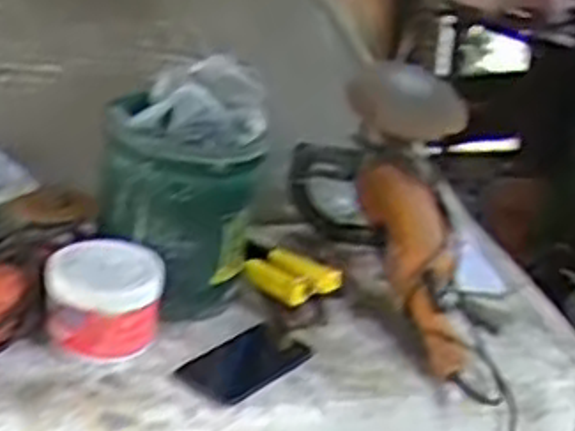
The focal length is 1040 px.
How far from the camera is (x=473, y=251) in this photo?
1410mm

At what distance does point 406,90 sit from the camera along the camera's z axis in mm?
1242

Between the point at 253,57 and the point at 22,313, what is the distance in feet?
3.950

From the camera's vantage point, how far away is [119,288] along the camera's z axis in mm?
996

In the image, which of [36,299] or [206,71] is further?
[206,71]

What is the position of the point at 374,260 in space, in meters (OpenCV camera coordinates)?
(0.105, 0.055, 1.277)

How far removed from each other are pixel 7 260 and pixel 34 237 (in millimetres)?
40

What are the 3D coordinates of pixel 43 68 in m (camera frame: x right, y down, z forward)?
(-0.346, -0.209, 1.467)

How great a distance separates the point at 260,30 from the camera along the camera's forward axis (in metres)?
2.057

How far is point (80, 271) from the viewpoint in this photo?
100.4cm

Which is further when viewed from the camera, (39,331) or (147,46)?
(147,46)

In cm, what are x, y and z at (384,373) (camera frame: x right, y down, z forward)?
(10.2, 16.7, 110.3)

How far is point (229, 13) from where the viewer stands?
6.736 ft

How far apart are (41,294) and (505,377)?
49.1 centimetres

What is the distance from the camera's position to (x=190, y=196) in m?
1.053

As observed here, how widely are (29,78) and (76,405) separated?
65.3 centimetres

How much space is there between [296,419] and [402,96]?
0.441 metres

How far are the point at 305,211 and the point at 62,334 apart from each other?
454 mm

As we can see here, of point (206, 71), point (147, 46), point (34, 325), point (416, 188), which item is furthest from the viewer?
point (147, 46)

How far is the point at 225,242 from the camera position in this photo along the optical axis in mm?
1111

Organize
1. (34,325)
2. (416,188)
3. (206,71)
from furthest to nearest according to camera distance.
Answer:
(416,188) > (206,71) > (34,325)

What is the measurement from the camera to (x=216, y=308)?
1.154m
